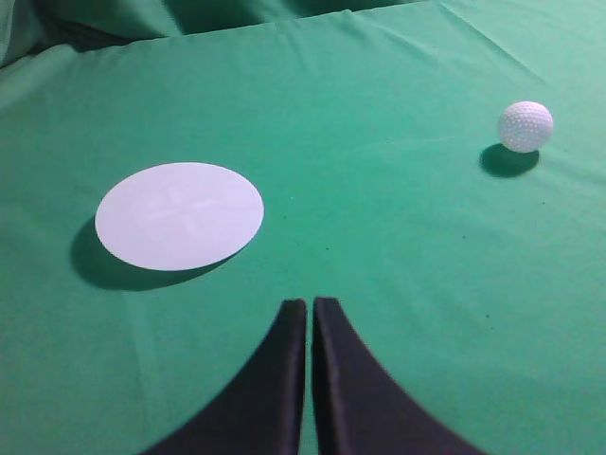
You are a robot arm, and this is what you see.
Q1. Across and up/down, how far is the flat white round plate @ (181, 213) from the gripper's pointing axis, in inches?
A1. 3.7 to the left, 2.1 down

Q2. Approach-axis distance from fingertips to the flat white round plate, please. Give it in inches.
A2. 8.6

